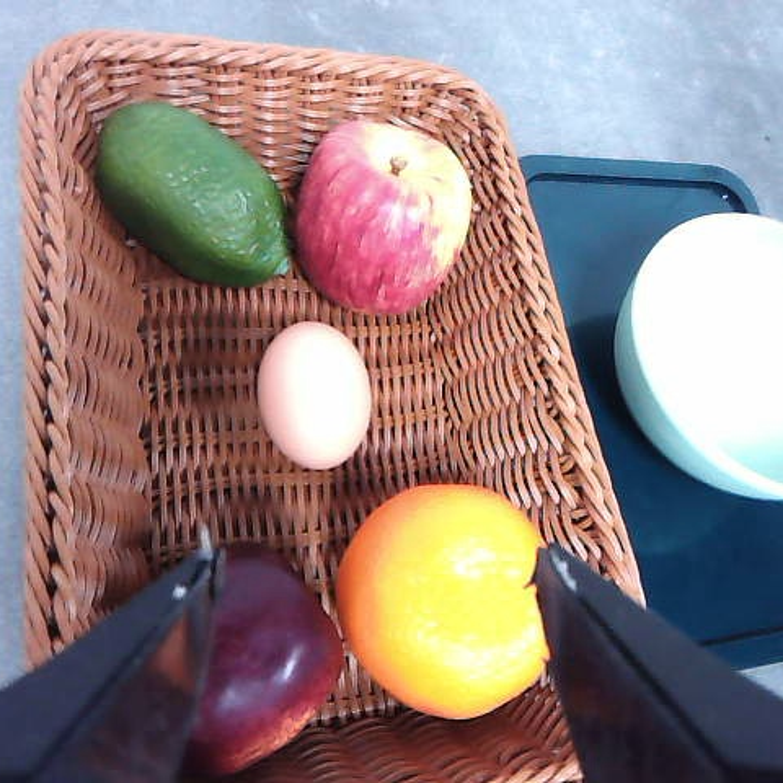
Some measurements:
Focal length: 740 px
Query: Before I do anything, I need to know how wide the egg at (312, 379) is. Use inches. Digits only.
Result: 1.7
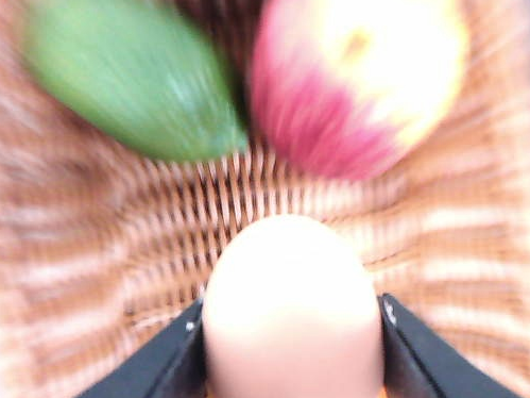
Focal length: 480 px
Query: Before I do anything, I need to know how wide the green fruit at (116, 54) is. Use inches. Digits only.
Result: 2.0
